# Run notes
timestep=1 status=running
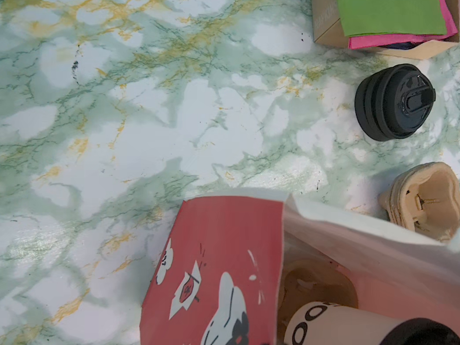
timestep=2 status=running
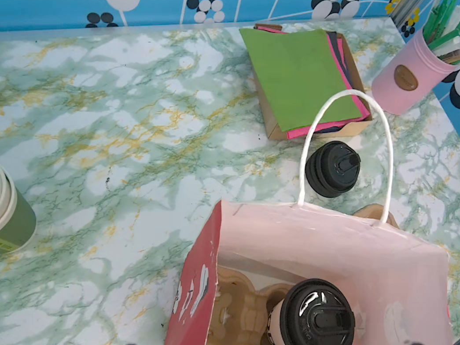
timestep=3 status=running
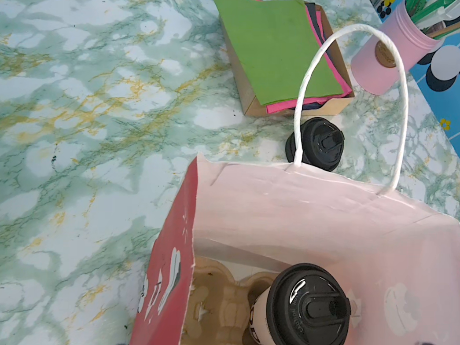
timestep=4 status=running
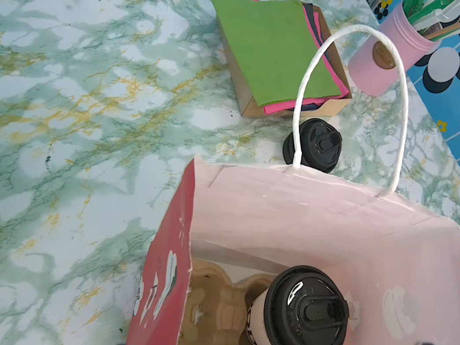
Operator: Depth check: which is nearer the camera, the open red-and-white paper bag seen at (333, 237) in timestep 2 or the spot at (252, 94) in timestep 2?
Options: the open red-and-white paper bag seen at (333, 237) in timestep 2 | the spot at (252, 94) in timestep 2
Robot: the open red-and-white paper bag seen at (333, 237) in timestep 2
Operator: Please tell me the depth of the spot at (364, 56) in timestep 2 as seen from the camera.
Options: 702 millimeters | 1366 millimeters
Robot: 702 millimeters
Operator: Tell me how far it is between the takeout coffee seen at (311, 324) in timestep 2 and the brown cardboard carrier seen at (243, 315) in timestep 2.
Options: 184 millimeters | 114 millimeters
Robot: 114 millimeters
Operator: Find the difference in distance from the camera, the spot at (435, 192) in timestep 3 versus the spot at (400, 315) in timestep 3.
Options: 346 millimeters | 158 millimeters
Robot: 346 millimeters
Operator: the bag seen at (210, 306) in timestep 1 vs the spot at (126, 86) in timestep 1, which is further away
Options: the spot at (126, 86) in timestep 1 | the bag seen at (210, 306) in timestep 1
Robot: the spot at (126, 86) in timestep 1
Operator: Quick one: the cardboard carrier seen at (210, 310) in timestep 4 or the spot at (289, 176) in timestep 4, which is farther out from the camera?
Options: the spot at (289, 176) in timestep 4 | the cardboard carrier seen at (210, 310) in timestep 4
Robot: the cardboard carrier seen at (210, 310) in timestep 4
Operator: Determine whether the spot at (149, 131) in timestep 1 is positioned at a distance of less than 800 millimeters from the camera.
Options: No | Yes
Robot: Yes
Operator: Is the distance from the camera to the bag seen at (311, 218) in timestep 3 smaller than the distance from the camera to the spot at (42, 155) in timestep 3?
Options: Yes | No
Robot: Yes
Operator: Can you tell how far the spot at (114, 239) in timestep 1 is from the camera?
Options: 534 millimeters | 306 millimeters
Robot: 306 millimeters
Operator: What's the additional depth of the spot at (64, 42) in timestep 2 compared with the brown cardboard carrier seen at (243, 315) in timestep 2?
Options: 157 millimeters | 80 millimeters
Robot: 157 millimeters
